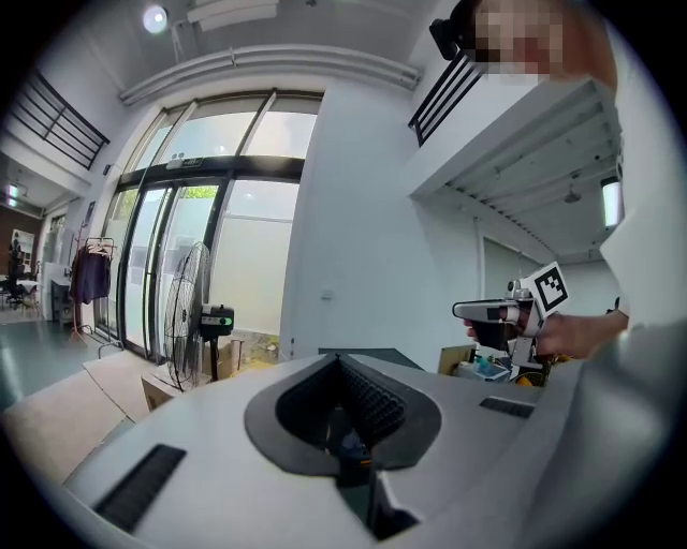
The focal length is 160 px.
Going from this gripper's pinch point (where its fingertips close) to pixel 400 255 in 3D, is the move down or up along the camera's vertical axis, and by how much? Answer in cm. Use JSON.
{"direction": "up", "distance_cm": 26.8}

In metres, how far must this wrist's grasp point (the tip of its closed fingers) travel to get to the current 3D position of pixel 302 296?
1.303

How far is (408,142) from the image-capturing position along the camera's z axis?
5.706 feet

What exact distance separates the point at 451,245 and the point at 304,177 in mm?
1833

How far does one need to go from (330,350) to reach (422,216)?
1.688 meters

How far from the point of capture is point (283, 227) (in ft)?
5.610

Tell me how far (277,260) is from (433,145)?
1.978 metres

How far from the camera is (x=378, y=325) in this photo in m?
1.475

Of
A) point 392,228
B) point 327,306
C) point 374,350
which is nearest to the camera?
point 374,350

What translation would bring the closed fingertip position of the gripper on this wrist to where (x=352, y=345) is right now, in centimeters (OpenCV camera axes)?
(11.2, 57.4, 130.1)

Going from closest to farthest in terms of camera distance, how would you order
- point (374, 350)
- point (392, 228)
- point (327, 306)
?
1. point (374, 350)
2. point (327, 306)
3. point (392, 228)

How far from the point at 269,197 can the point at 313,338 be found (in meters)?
1.617

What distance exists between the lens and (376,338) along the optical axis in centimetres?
145.9

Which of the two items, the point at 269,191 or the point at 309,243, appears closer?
the point at 309,243

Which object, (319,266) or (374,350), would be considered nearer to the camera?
(374,350)

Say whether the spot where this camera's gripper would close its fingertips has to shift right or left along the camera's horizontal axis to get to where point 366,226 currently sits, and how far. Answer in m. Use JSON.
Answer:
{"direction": "right", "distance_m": 0.255}

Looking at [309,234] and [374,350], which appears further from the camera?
[309,234]

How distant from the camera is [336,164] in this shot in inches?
59.88

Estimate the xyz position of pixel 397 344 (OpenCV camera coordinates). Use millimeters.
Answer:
(577, 674, 1497)

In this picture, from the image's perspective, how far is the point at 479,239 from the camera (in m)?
1.867

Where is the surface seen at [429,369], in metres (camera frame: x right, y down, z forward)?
(1.015, 1.041, 1.551)

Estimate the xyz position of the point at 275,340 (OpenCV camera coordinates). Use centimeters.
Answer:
(-64.9, 64.7, 153.5)

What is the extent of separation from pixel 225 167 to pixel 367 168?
1685 mm

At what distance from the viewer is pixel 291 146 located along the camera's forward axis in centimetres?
179.0

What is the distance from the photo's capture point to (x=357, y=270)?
1.479 m

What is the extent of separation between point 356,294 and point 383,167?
1463 mm

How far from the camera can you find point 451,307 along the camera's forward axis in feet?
5.488
